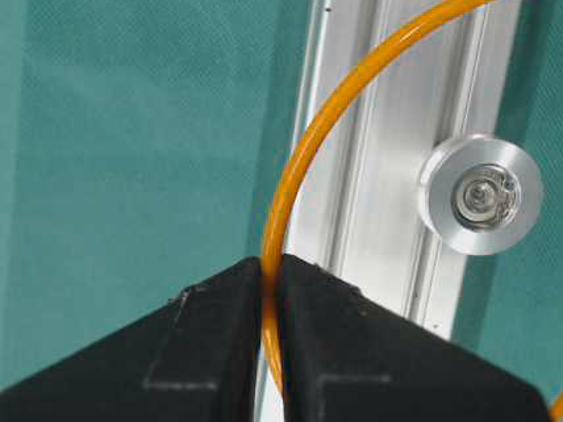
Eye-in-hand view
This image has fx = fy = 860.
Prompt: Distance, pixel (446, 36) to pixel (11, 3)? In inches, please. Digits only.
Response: 5.2

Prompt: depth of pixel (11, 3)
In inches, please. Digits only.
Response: 10.4

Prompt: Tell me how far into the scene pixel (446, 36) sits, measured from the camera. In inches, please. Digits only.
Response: 10.1

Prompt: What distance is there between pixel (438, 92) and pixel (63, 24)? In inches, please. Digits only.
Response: 4.6

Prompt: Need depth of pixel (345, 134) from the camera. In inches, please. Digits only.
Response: 10.3

